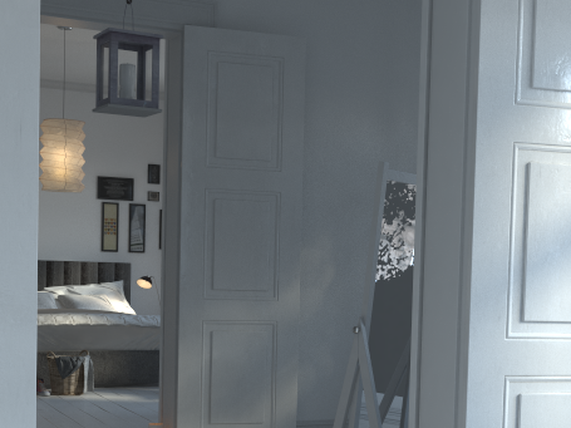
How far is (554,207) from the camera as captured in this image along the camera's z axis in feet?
11.2

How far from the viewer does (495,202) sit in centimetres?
337

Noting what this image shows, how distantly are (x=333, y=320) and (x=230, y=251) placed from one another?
0.79 m

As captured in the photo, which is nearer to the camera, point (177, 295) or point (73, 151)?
point (177, 295)

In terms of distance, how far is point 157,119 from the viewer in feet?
39.3

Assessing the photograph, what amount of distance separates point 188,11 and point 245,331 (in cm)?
175

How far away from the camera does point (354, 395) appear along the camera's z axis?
428 cm

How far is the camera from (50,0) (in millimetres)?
5978

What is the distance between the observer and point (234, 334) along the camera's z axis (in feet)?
20.3

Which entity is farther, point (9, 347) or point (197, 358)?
point (197, 358)

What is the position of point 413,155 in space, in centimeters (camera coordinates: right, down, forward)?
(78, -36, 678)

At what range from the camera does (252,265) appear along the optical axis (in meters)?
6.23

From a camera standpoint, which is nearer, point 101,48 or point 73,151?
point 101,48

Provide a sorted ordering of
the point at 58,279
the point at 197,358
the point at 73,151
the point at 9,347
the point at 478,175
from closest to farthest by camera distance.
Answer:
the point at 9,347, the point at 478,175, the point at 197,358, the point at 73,151, the point at 58,279

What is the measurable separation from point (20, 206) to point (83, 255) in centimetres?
892

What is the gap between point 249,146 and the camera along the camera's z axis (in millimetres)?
6248

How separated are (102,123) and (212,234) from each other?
5855mm

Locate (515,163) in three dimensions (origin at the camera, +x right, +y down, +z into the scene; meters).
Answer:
(0.70, -0.16, 3.39)

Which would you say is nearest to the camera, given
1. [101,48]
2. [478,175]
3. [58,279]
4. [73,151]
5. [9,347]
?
[9,347]

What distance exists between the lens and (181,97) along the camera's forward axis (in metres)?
6.26

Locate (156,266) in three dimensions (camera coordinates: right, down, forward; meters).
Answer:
(-1.34, 0.56, 11.93)

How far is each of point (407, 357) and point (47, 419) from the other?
3.69m

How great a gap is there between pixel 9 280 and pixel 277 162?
354cm
